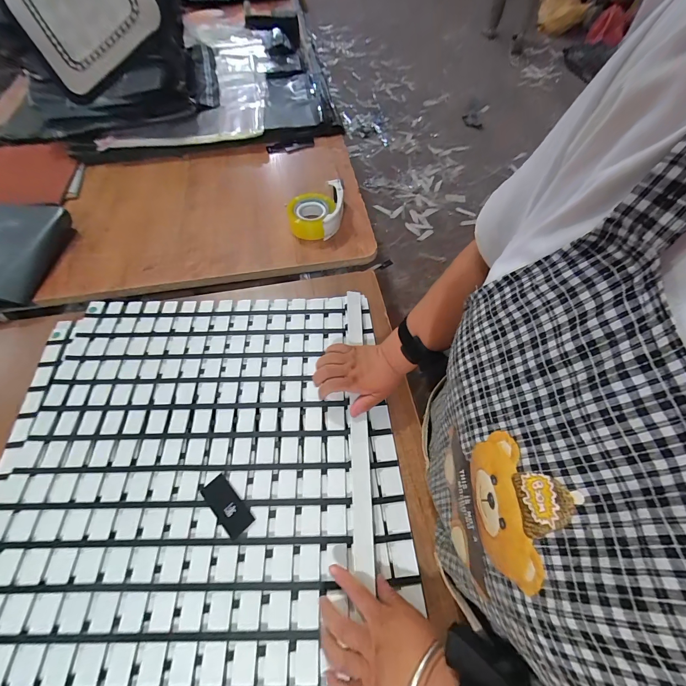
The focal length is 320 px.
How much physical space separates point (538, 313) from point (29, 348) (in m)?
0.95

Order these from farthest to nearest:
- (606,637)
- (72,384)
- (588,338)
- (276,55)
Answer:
(276,55) > (72,384) > (588,338) > (606,637)

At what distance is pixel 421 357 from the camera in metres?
0.50

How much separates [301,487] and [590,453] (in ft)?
1.37

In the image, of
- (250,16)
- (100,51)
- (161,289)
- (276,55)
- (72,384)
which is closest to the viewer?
(72,384)

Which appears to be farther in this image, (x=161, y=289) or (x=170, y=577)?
(x=161, y=289)

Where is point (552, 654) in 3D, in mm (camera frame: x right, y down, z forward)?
(100, 149, 153)

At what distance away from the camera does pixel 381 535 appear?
1.508 ft

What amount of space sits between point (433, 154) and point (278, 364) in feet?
7.80

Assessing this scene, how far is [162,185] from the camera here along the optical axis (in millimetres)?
903

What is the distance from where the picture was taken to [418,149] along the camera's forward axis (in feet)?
7.79

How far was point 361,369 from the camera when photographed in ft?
1.72

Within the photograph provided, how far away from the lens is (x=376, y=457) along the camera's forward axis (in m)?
0.52

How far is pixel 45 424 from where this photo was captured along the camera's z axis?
0.55 m

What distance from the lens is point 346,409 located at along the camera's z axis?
546 millimetres

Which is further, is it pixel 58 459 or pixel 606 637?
pixel 58 459

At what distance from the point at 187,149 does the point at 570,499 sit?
122.2cm

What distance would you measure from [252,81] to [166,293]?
0.97m

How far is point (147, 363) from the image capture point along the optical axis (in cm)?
60.0

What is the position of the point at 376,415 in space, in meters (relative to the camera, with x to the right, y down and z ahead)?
(0.057, 0.125, 0.549)

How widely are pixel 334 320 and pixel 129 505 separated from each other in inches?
17.95

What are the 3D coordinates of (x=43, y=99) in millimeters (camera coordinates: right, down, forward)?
(-900, -733, 961)

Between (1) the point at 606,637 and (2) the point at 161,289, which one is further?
(2) the point at 161,289
